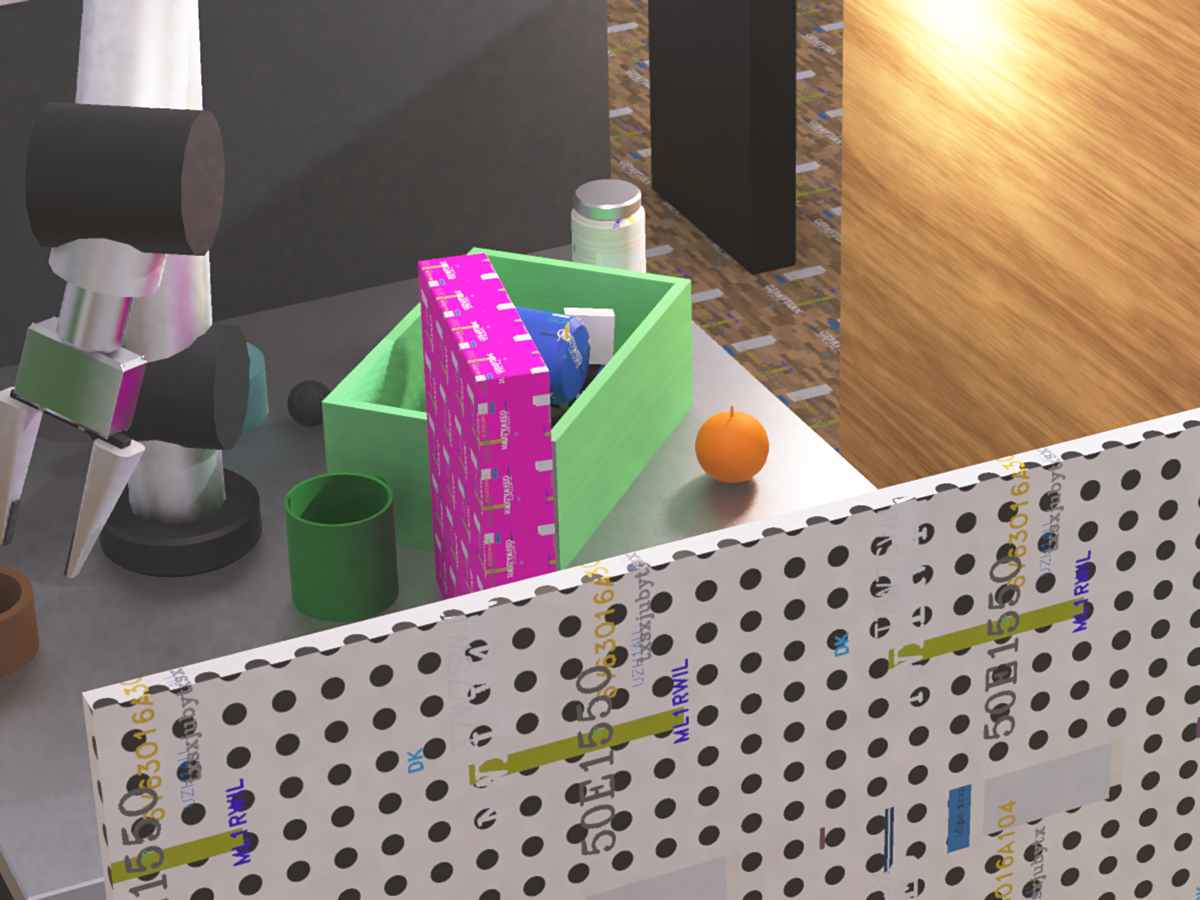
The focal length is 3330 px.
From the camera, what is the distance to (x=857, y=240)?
10.754 feet

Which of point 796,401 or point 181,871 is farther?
point 796,401

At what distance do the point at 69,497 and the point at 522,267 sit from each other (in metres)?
0.432

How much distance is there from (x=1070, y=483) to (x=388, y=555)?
66.2 cm

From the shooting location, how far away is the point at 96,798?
1.908 meters

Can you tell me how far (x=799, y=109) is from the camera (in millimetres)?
5819

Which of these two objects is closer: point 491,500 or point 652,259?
point 491,500

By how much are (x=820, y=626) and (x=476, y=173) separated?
1111 millimetres

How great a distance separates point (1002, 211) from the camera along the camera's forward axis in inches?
117.82

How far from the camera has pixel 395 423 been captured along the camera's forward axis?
2615 millimetres

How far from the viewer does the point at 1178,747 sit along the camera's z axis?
2239mm

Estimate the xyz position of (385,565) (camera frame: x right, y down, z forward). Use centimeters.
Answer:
(-16.5, 8.9, 256.7)

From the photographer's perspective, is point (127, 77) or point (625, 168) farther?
point (625, 168)

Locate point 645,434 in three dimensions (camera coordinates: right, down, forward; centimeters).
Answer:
(3.8, -1.3, 276.1)

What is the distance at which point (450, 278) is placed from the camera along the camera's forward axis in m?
2.458

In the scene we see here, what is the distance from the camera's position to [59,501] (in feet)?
9.011

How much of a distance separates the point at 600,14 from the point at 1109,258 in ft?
1.779
